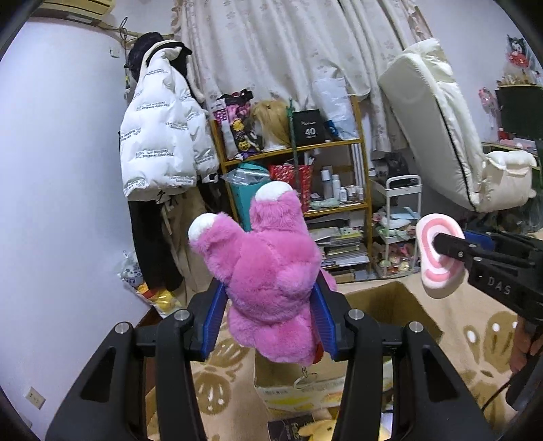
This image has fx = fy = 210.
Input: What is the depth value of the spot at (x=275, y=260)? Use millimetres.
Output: 95 mm
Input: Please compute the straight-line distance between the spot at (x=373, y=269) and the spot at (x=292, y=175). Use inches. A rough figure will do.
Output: 29 in
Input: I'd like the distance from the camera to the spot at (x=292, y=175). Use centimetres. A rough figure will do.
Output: 95 cm
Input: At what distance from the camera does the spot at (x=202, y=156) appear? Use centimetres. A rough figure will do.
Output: 82 cm
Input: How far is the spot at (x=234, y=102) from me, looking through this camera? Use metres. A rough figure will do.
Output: 0.82 m
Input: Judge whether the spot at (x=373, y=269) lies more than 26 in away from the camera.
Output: yes
